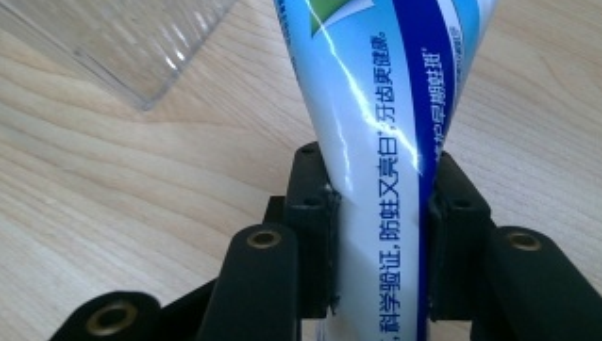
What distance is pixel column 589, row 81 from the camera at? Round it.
Estimated at 17 cm.
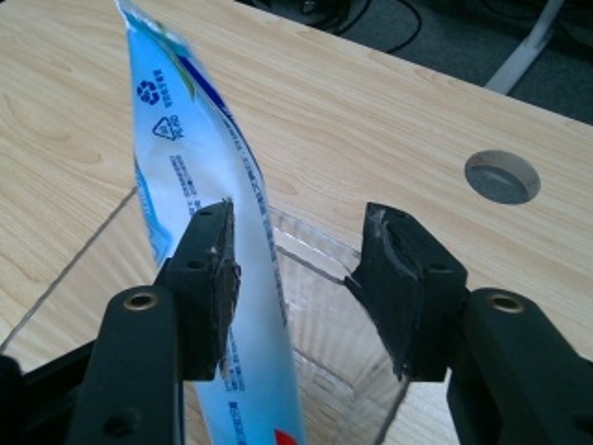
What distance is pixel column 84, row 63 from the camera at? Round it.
Estimated at 37 cm.
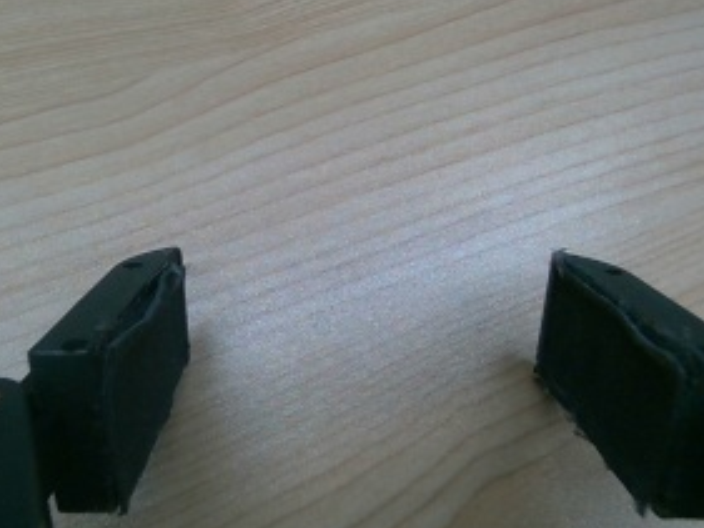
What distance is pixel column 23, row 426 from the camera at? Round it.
Estimated at 6 cm.
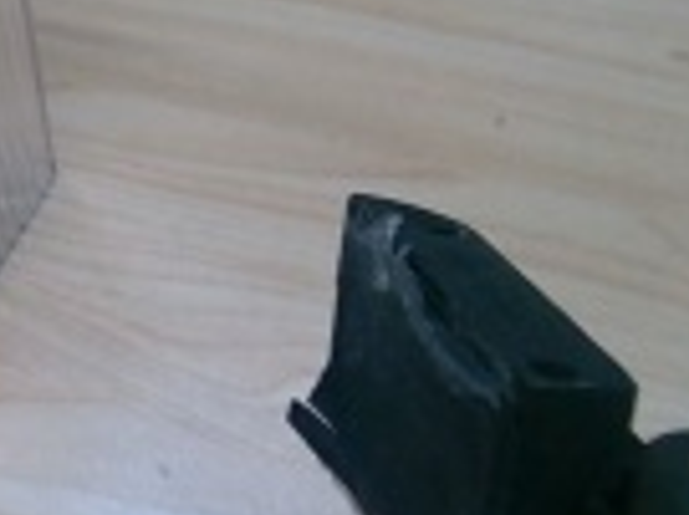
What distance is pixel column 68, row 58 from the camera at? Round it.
Estimated at 33 cm.
